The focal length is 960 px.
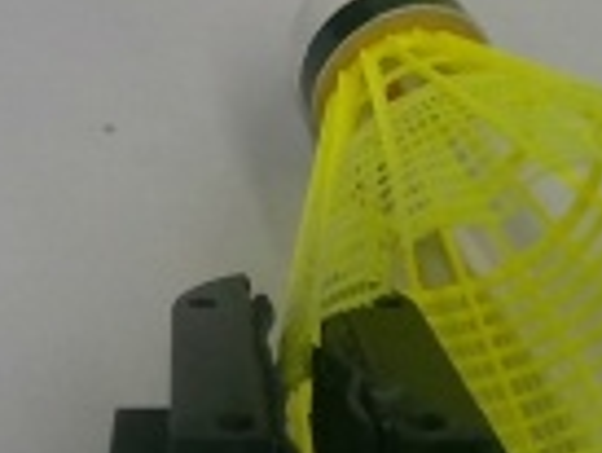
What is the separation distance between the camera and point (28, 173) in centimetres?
14.1

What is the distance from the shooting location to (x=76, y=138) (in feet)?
0.48

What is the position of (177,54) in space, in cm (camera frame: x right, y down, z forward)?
(-2.1, -2.8, 15.8)

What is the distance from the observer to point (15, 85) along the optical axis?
0.490ft

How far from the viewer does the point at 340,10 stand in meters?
0.13

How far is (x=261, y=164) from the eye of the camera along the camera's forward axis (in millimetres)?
149

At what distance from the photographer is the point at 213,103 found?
0.506 ft

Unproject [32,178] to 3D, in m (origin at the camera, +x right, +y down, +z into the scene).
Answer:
(-0.040, -0.007, 0.141)

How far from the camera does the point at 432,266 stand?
13.4 cm

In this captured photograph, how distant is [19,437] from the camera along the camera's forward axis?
0.12 meters

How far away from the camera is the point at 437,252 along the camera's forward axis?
134 mm
